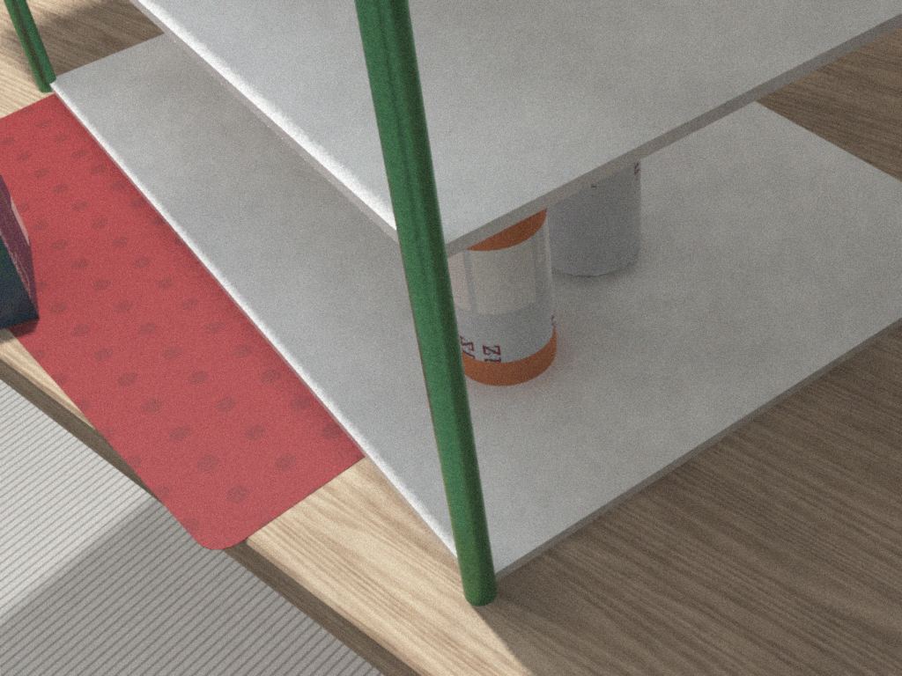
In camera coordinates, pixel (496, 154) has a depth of 15 in.
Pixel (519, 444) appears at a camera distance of 20 in.
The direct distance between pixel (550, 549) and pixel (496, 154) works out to 7 in.
